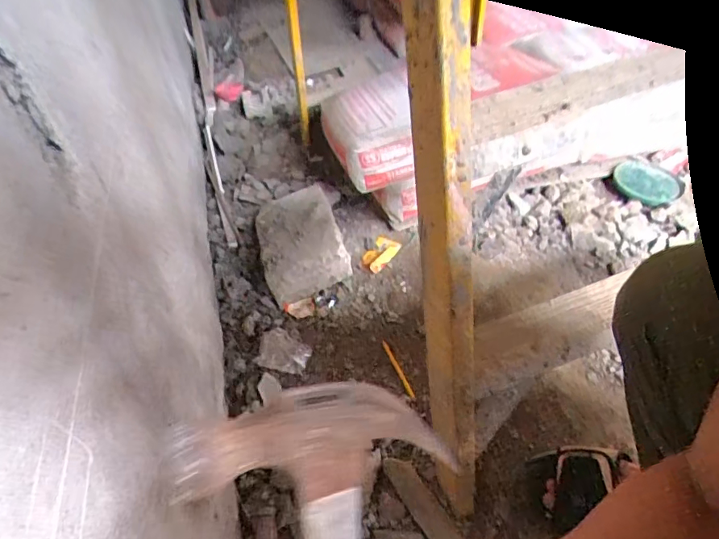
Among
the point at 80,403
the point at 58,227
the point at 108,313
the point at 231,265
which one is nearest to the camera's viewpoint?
the point at 80,403

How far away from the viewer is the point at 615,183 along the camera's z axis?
124.4 cm

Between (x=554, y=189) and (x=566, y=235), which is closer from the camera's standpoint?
(x=566, y=235)

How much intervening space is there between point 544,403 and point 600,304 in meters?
0.226

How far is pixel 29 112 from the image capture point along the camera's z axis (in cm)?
45.8

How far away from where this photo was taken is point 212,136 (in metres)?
1.485

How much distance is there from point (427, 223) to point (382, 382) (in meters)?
0.545

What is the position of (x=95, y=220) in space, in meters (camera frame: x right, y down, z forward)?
(-0.286, -0.053, 0.523)

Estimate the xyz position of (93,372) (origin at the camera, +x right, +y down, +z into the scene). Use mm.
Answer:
(-236, 91, 428)

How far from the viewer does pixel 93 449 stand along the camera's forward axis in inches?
15.57

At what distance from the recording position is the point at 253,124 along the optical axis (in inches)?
64.50

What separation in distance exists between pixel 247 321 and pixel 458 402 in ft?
1.983

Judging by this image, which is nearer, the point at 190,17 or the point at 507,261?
the point at 507,261

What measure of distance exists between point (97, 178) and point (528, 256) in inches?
33.33

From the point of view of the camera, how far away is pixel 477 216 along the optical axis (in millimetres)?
489

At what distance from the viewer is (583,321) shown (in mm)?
654

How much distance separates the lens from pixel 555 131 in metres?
0.474

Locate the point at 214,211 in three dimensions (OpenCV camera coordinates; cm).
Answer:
(-39.5, -15.9, 131.8)

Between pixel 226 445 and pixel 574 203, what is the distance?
46.80 inches

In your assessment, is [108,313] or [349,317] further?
[349,317]

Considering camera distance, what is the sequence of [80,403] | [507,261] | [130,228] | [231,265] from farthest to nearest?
1. [231,265]
2. [507,261]
3. [130,228]
4. [80,403]

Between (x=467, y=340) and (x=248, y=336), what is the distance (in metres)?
0.617

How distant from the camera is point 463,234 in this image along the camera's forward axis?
1.605 feet
